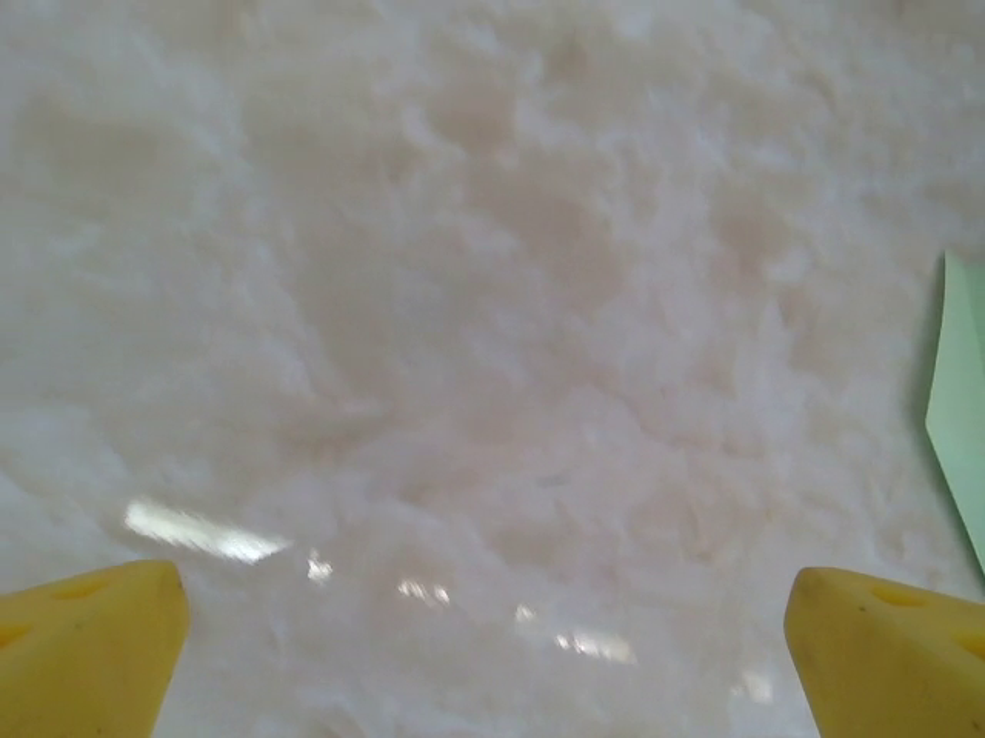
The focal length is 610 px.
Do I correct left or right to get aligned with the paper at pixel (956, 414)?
Right
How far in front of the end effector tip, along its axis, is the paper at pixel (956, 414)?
Approximately 0.164 m
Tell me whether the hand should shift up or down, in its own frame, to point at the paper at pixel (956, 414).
Down
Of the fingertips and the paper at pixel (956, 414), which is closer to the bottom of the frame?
The fingertips
